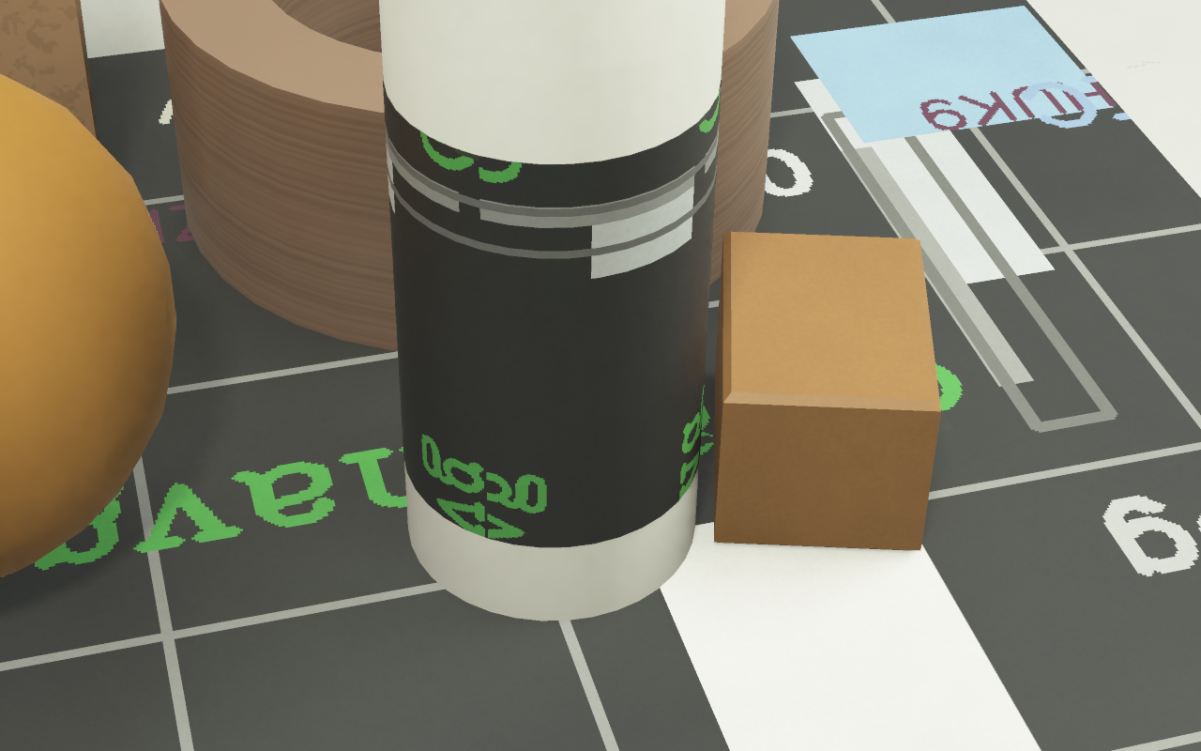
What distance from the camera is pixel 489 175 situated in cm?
27.4

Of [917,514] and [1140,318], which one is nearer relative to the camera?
[917,514]

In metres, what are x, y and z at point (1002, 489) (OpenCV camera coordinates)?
(0.065, 0.018, 0.347)

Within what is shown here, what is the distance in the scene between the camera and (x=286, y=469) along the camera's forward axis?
34.8cm

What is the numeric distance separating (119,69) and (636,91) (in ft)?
0.675

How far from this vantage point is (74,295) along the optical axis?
29.1 cm

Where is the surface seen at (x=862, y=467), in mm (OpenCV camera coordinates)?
(39, 14, 323)

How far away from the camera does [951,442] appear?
0.356 metres

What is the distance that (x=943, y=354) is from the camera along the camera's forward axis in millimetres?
374

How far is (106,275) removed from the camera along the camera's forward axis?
0.296 m

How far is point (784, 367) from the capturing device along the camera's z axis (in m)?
0.322

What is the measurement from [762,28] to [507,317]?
10.5 cm

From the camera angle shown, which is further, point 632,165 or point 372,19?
point 372,19

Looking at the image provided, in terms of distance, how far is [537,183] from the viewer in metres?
0.273

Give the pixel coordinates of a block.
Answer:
[823, 392]

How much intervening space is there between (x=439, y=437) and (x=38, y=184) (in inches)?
2.57

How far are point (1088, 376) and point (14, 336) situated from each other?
0.598 feet
